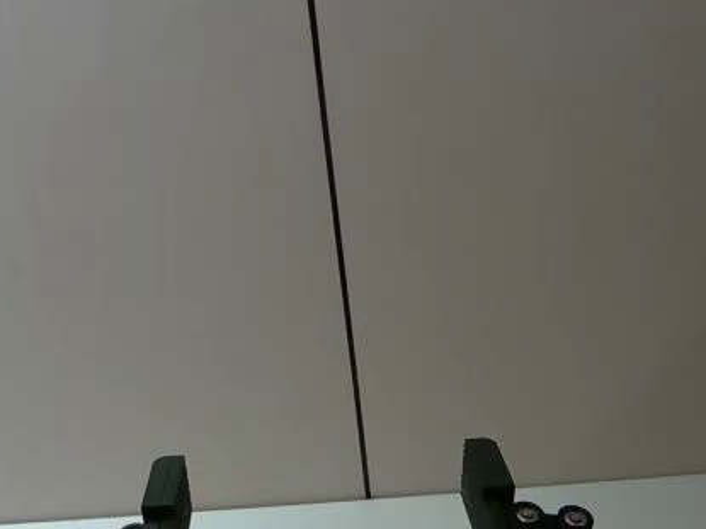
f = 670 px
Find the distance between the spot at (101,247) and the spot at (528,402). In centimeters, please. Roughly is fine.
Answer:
approx. 34 centimeters
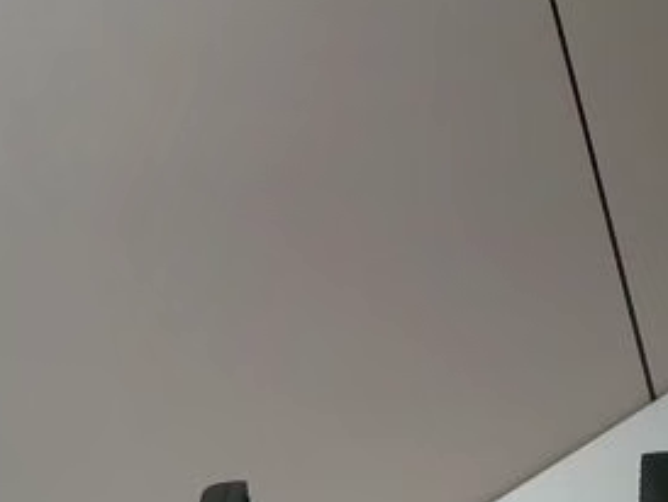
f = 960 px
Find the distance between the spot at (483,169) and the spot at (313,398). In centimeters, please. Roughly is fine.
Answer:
approx. 16 centimeters
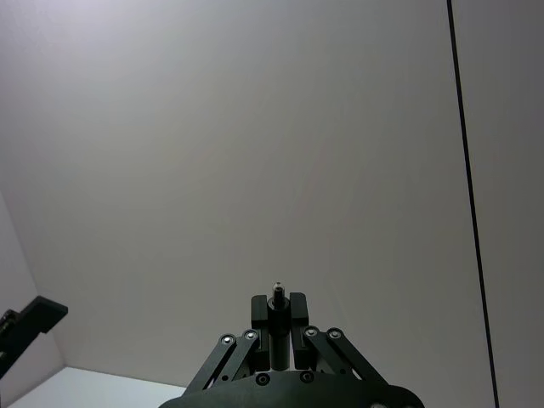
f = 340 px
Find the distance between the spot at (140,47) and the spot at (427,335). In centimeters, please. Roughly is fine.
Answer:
approx. 59 centimeters
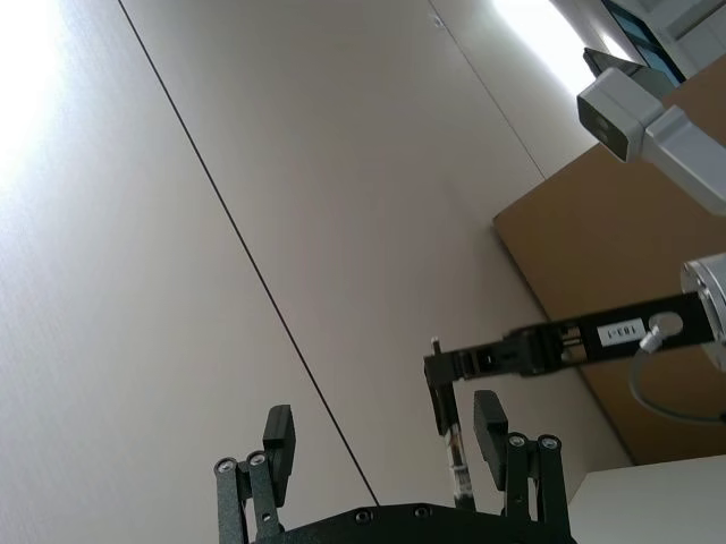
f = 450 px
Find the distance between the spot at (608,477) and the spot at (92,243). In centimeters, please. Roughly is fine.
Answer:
approx. 88 centimeters
